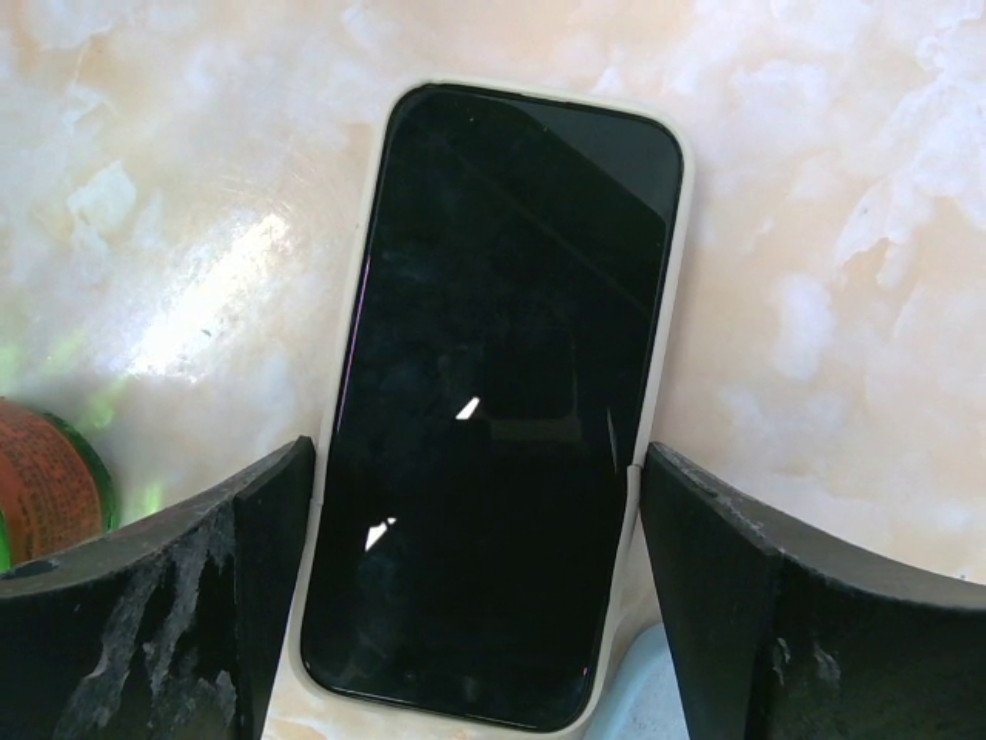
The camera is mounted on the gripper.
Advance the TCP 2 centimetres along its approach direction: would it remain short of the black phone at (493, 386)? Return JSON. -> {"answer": false}
